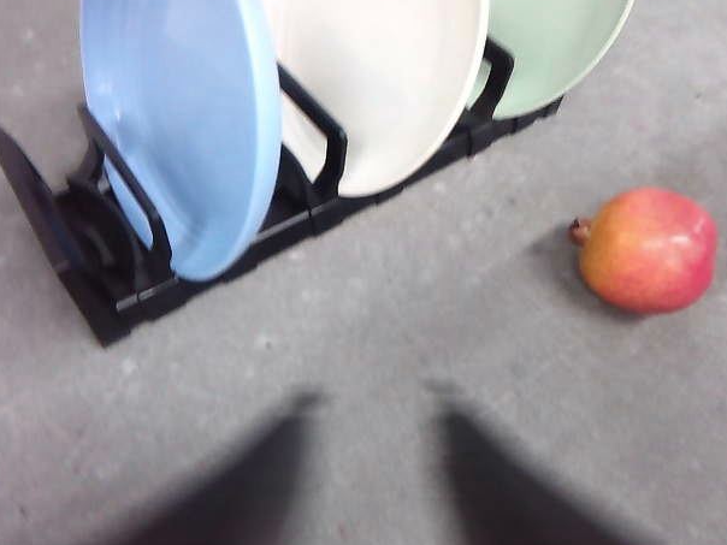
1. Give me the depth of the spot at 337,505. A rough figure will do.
I'd estimate 29 cm.
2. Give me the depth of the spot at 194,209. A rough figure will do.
I'd estimate 34 cm.
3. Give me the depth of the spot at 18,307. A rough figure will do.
I'd estimate 34 cm.
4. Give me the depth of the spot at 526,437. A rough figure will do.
I'd estimate 32 cm.
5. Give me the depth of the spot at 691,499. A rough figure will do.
I'd estimate 30 cm.
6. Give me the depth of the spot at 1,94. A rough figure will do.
I'd estimate 45 cm.
